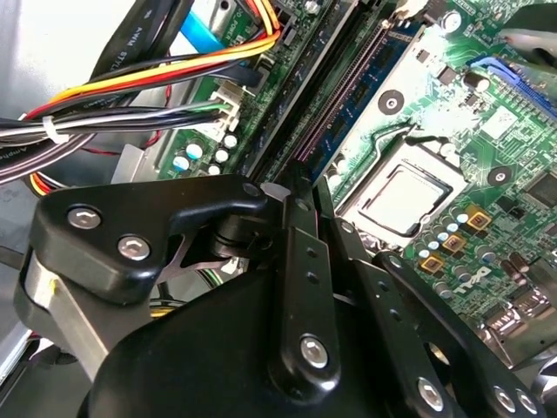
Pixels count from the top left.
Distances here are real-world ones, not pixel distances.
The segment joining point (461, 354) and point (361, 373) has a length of 36 mm.
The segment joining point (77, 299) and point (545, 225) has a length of 234 mm.
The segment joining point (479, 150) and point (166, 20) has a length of 155 mm.
